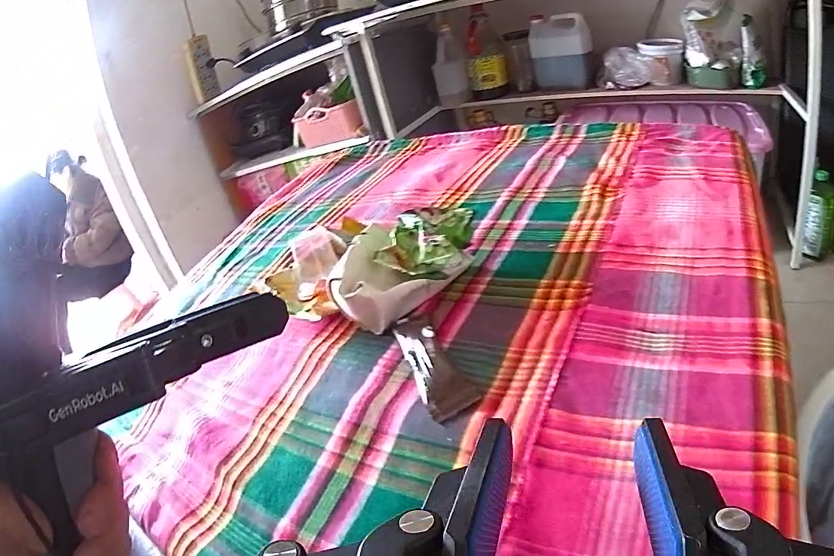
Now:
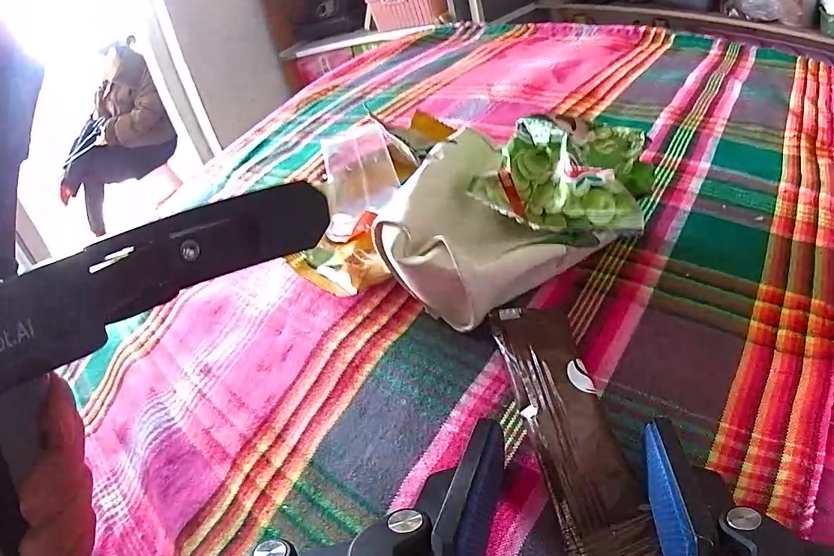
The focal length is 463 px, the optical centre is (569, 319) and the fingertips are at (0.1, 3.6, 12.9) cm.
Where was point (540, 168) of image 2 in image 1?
[411, 241]
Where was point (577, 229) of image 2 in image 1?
[433, 270]
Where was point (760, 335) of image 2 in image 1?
[537, 305]
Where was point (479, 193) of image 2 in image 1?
[380, 259]
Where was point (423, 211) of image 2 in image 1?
[352, 272]
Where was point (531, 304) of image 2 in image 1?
[414, 314]
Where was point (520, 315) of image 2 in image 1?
[408, 320]
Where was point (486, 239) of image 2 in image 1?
[388, 284]
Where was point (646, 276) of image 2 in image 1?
[477, 289]
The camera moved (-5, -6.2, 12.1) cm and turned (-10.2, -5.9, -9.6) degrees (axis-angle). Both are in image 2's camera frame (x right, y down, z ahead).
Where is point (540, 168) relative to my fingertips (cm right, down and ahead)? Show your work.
Same point in image 1: (411, 241)
Lens distortion: too large to triangulate
Estimated depth ≈ 15.9 cm
Right of the camera ≈ -1.0 cm
Down from the camera ≈ -5.4 cm
From the fingertips = (right, down, depth) - fingertips = (-1.0, -5.4, 15.9) - (0.1, 3.6, 12.9) = (-1.1, -9.0, 3.0) cm
If I closed now, would that point be between the fingertips? no
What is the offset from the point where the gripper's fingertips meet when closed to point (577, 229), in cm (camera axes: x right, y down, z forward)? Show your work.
Same point in image 1: (433, 270)
Lens distortion: too large to triangulate
Estimated depth ≈ 15.3 cm
Right of the camera = (x - centre x) × depth / focal length = (577 - 569) × 15.3 / 463 = 0.3 cm
Down from the camera = (y - centre y) × depth / focal length = (229 - 319) × 15.3 / 463 = -3.0 cm
From the fingertips = (right, down, depth) - fingertips = (0.3, -3.0, 15.3) - (0.1, 3.6, 12.9) = (0.2, -6.6, 2.4) cm
If I closed now, would that point be between the fingertips? no
